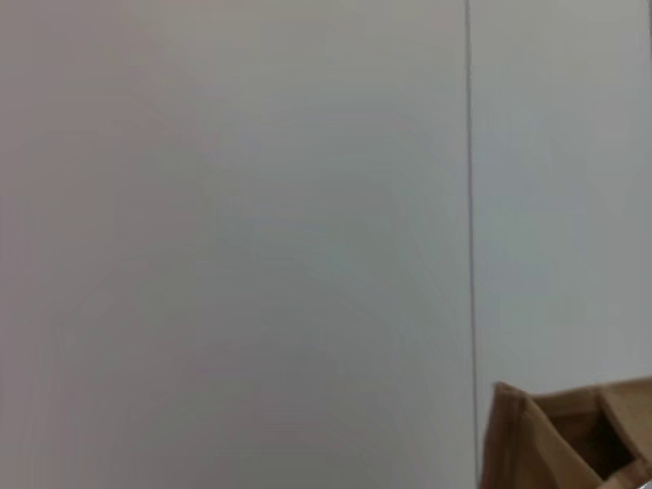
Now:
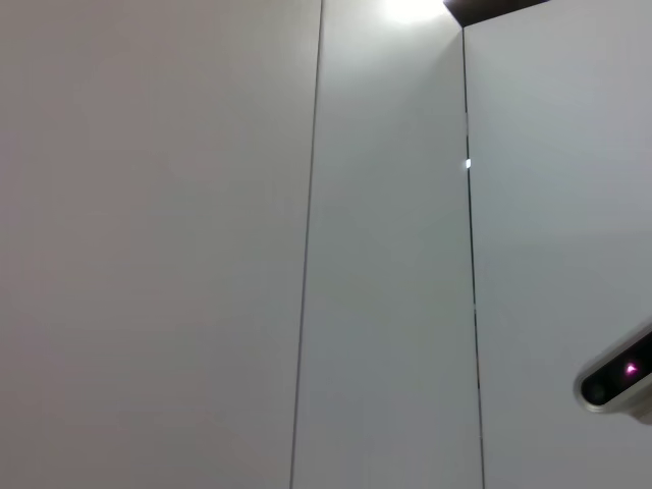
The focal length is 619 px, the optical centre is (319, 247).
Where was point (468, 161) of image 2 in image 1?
out of view
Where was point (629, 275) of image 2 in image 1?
out of view
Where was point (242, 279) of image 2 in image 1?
[402, 27]
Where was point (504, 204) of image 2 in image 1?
out of view
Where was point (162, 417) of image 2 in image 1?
[343, 166]
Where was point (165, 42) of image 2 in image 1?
out of view
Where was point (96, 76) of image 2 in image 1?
out of view
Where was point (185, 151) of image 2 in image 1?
out of view
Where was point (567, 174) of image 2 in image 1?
out of view
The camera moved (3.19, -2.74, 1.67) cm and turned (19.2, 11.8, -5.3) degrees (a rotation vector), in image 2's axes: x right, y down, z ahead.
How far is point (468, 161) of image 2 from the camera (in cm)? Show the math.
Match in image 1: out of view, so can't triangulate
Depth: about 101.9 cm
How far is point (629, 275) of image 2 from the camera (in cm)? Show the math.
Match in image 1: out of view, so can't triangulate
Depth: about 83.1 cm
